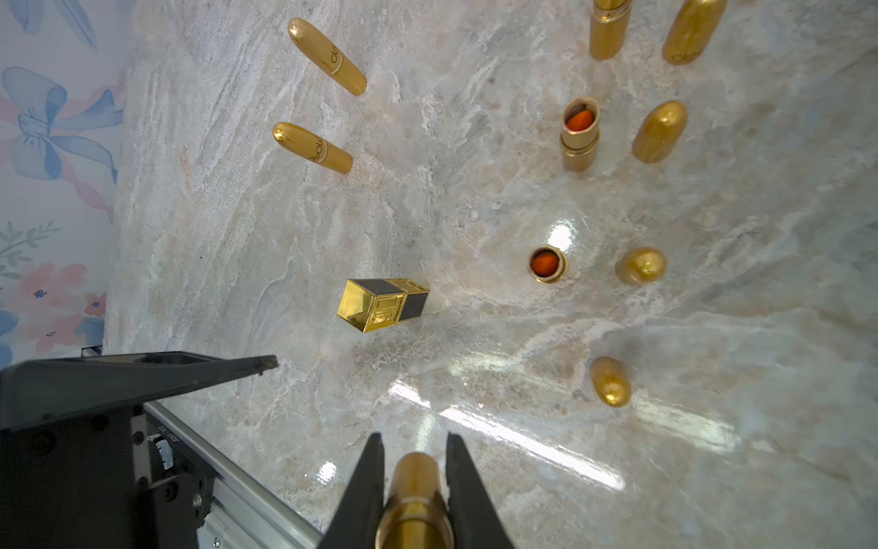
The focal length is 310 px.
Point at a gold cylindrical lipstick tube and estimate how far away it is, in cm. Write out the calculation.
Location: (602, 39)
Opposite edges: (590, 27), (626, 31)
Apparent size = sqrt((626 - 590)**2 + (31 - 27)**2) = 36 px
True size ~ 1.9 cm
Distance from the camera = focal length * true size / apparent size = 310 * 1.9 / 36 = 16.4 cm
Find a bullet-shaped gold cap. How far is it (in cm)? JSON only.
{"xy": [297, 140], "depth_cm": 22.2}
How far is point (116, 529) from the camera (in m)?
0.126
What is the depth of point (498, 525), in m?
0.061
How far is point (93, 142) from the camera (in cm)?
50.3
